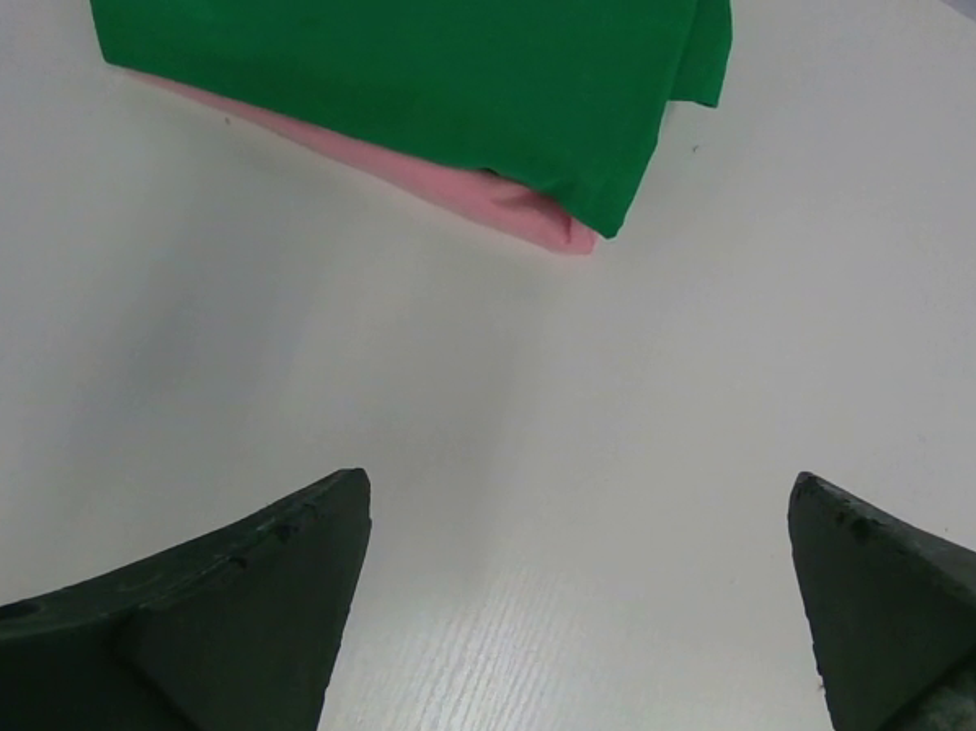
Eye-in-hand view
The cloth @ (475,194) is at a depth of 335 millimetres.
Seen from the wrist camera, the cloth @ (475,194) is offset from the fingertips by 49 millimetres left.
